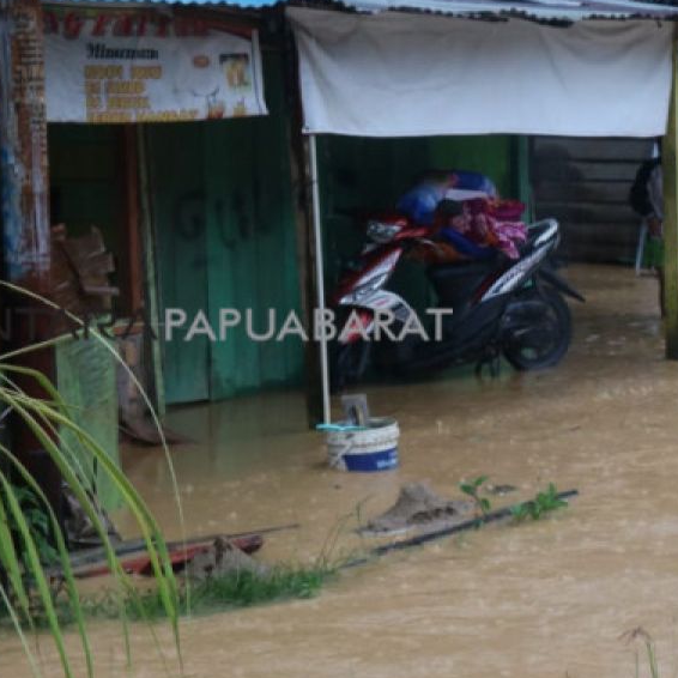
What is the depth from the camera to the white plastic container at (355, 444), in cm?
827.3
